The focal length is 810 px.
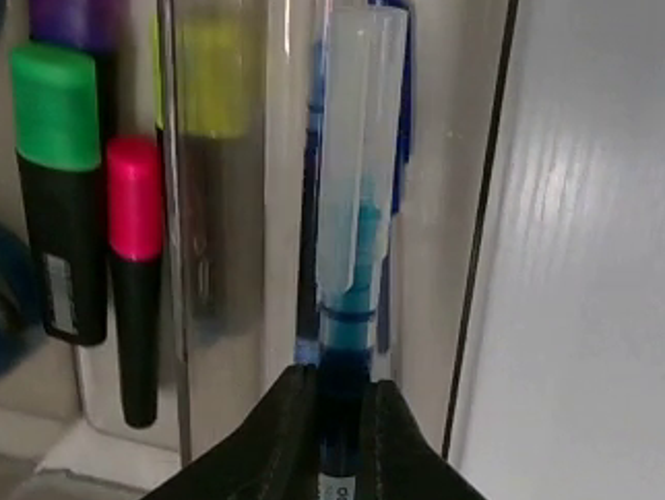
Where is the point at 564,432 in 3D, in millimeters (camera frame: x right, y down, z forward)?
(80, 63, 272)

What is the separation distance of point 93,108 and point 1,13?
0.173ft

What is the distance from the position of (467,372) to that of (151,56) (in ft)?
0.477

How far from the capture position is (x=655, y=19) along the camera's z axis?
0.703 feet

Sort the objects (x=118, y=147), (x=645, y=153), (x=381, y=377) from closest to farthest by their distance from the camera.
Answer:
(x=645, y=153)
(x=118, y=147)
(x=381, y=377)

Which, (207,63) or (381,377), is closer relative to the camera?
(207,63)

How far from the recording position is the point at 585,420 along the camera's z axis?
26.8cm

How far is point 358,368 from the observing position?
135mm

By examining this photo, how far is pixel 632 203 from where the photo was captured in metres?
0.235

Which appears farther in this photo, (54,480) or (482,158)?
(54,480)

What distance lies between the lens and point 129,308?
27.6 centimetres

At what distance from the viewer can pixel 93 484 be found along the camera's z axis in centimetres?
34.9

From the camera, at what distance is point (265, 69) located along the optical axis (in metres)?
0.251

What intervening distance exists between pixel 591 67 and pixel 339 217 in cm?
12.5

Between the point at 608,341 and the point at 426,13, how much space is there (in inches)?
4.58

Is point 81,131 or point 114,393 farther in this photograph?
point 114,393

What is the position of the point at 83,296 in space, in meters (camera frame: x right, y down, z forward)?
(-0.084, 0.016, 0.278)

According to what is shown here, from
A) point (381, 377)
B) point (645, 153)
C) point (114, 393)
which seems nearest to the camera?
point (645, 153)

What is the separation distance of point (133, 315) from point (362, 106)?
0.566 ft

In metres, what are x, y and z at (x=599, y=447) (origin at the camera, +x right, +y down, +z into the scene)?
(0.092, 0.068, 0.271)

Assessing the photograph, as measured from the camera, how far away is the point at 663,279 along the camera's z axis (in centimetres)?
24.1

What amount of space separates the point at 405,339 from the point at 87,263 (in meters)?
0.108

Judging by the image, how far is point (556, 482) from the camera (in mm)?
282
